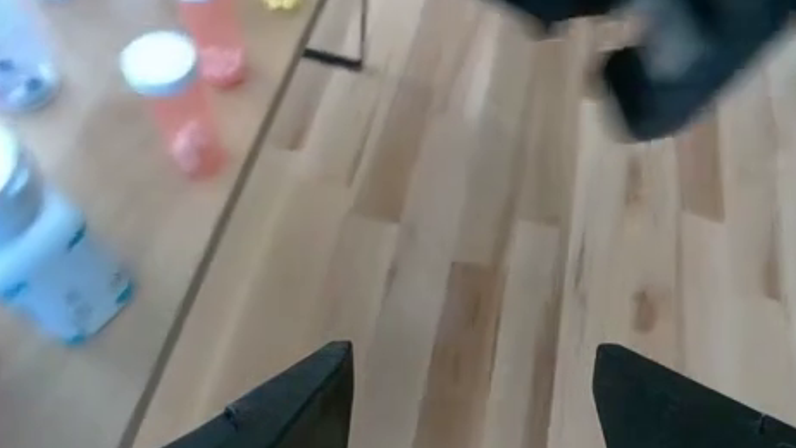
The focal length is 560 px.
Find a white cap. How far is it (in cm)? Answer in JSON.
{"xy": [161, 54], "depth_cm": 21.0}
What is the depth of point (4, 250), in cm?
16.7
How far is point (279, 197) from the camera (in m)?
0.432
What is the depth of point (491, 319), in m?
0.409
